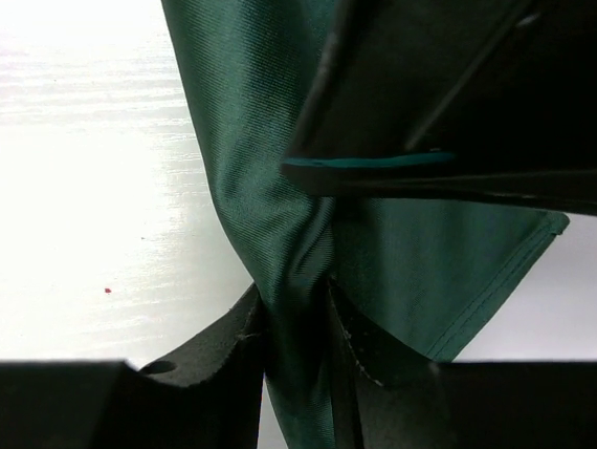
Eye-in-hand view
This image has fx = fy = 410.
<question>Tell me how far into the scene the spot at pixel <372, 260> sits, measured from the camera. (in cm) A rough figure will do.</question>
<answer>It's about 15 cm away.</answer>
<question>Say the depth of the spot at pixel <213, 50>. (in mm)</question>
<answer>Somewhere near 116 mm.</answer>
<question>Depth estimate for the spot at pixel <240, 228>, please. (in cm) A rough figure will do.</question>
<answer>It's about 13 cm away.</answer>
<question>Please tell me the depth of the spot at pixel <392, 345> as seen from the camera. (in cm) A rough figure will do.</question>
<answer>Its depth is about 9 cm.</answer>
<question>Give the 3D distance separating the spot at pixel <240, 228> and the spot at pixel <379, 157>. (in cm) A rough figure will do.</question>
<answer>About 6 cm.</answer>
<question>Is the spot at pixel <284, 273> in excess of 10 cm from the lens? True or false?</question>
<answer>true</answer>
